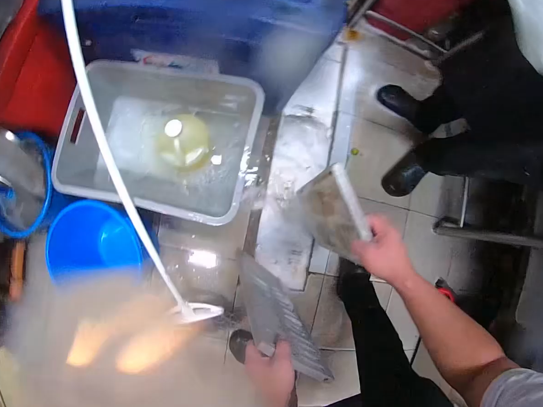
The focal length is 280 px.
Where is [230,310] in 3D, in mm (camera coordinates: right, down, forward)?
(-136, 350, 873)

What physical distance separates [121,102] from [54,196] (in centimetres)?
39.8

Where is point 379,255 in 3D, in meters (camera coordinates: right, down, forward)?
(0.169, 0.081, 0.414)

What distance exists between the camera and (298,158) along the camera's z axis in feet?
3.318

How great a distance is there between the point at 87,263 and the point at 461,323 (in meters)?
1.062

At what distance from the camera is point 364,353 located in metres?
0.588

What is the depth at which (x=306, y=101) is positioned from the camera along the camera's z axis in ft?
3.358

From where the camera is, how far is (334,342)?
39.79 inches

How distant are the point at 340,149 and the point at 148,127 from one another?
68.0 centimetres

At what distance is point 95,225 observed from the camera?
0.786 meters

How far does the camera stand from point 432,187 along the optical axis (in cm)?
101.4

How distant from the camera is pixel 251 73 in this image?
0.625 meters

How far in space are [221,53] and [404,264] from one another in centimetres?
54.8

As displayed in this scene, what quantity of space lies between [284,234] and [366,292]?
15.77 inches

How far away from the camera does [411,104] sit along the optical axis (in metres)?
0.970

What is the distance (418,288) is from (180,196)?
2.352 ft

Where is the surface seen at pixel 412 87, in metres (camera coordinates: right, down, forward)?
(0.572, -0.487, 0.992)

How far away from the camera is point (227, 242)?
3.127 ft
